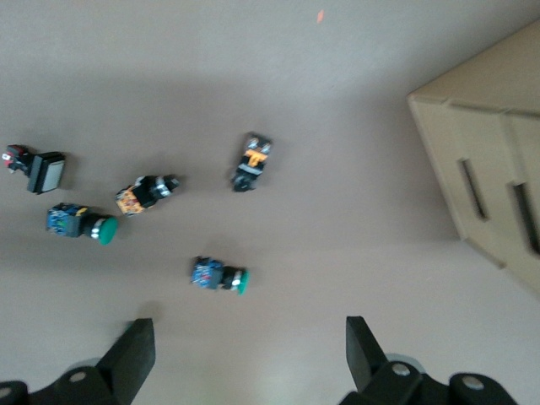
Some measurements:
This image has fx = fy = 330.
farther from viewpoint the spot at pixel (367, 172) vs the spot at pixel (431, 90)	the spot at pixel (367, 172)
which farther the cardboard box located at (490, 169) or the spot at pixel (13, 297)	the spot at pixel (13, 297)
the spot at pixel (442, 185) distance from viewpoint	46.0 centimetres
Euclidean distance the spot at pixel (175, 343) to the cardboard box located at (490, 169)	50.8 centimetres
